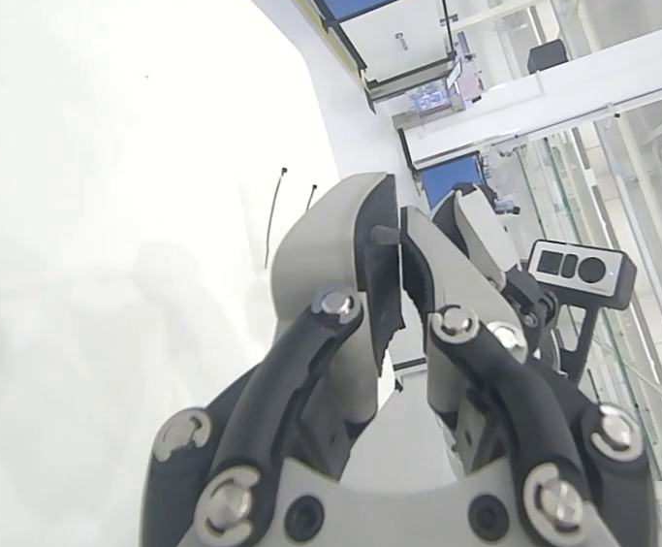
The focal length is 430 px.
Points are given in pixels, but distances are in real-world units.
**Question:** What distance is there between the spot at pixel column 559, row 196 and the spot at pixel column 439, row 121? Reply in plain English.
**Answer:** The spot at pixel column 439, row 121 lies at a distance from the spot at pixel column 559, row 196 of about 1.75 meters.

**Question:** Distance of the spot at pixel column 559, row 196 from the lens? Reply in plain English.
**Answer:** The spot at pixel column 559, row 196 appears at a camera distance of 4.09 meters.

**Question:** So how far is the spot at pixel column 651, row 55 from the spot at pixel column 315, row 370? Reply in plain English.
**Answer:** Measured in 3D, the distance from the spot at pixel column 651, row 55 to the spot at pixel column 315, row 370 is 3.60 meters.

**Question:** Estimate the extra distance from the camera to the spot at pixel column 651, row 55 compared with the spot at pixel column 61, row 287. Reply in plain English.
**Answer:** From the camera, the spot at pixel column 651, row 55 is more distant than the spot at pixel column 61, row 287 by 2.23 meters.

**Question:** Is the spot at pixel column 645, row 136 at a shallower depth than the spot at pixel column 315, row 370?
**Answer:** nope

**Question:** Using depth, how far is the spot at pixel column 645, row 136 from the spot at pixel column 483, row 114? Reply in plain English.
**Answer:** The direct distance between the spot at pixel column 645, row 136 and the spot at pixel column 483, row 114 works out to 1.83 meters.

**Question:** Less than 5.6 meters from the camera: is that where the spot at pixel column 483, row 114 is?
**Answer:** yep

